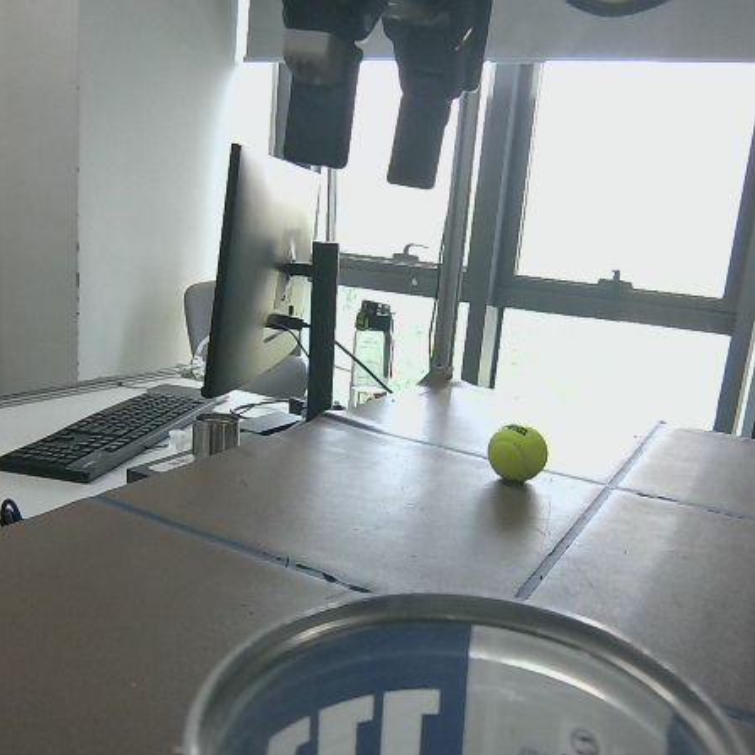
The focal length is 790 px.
[INFO] the ball real width: 6.5cm.
